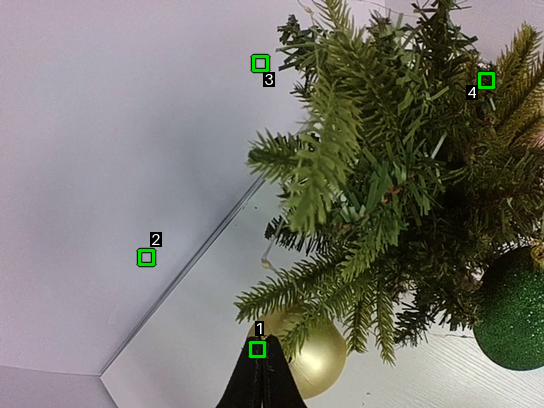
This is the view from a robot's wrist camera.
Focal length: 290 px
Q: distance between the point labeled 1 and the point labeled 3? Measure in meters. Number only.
0.449
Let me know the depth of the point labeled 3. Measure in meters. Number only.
0.440
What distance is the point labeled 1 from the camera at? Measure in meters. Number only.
0.081
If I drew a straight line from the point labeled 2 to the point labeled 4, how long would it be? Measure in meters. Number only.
0.478
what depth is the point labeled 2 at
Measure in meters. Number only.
0.443
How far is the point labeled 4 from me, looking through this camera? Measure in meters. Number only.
0.098
